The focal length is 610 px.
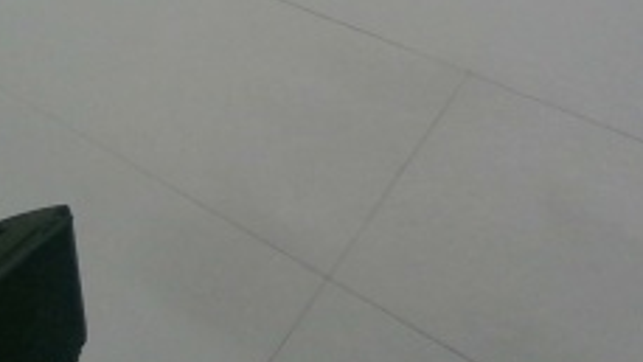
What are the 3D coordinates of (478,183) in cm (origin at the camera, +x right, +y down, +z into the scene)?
(5.1, 0.1, 19.9)

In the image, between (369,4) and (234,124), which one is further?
(369,4)

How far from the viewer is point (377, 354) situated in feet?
0.57

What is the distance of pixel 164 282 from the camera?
196 mm

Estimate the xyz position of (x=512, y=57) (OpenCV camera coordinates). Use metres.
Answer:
(0.070, -0.045, 0.224)

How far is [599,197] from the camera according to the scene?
19.1 centimetres

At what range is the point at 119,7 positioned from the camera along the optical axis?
0.27 metres

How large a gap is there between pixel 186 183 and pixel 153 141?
0.02m

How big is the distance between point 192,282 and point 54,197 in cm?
6.5

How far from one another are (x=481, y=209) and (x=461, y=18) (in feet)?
0.27

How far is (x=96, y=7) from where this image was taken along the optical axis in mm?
268

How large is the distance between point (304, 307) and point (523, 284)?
66 mm

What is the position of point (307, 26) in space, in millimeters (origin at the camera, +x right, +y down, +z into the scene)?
(-5, -61, 245)

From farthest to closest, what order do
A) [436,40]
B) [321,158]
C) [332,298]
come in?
[436,40] → [321,158] → [332,298]

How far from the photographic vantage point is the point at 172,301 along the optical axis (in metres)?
0.19

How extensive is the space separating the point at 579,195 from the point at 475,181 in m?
0.03

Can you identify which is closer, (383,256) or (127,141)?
(383,256)

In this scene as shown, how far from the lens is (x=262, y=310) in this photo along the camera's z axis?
0.19 m

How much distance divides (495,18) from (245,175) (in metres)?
0.11

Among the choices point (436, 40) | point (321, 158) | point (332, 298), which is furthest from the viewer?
point (436, 40)

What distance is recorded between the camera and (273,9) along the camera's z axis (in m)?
0.25

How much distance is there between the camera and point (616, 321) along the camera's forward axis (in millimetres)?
171

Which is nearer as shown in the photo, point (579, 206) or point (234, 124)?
point (579, 206)
